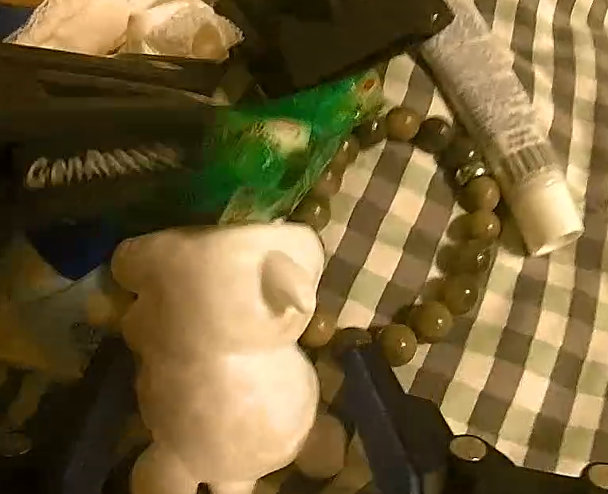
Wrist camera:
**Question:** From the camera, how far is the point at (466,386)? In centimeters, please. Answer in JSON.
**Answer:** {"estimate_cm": 12.3}

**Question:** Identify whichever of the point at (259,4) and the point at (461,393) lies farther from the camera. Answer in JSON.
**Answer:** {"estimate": "point at (259,4)"}

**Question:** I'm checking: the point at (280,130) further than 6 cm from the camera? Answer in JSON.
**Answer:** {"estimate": true}

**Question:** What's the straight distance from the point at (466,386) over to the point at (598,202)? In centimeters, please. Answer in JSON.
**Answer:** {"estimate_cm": 7.9}

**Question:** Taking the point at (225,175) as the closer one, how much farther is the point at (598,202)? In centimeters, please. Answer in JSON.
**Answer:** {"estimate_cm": 4.0}

